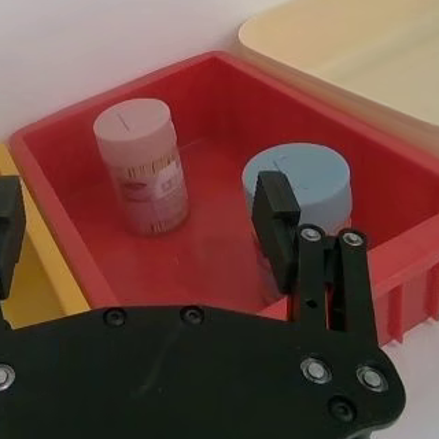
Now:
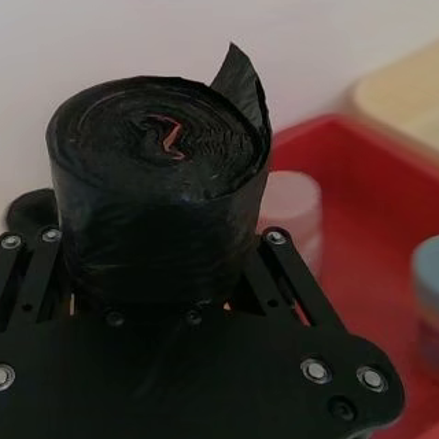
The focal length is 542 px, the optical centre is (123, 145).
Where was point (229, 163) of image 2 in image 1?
on the gripper
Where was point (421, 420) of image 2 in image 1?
hidden
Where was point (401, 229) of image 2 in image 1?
hidden
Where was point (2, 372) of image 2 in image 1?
on the gripper
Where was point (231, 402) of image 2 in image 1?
on the gripper
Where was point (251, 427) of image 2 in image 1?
on the gripper
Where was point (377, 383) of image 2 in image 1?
on the gripper
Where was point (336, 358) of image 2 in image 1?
on the gripper
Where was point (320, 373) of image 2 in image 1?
on the gripper
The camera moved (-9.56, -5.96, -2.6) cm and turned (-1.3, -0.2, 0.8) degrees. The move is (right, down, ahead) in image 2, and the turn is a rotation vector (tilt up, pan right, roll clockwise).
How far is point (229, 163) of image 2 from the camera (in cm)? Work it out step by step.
Same point in image 1: it moves with the camera, so can't triangulate
Depth ≈ 11.6 cm
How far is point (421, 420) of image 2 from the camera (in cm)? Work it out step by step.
Same point in image 1: hidden, so can't triangulate
Depth ≈ 31.0 cm
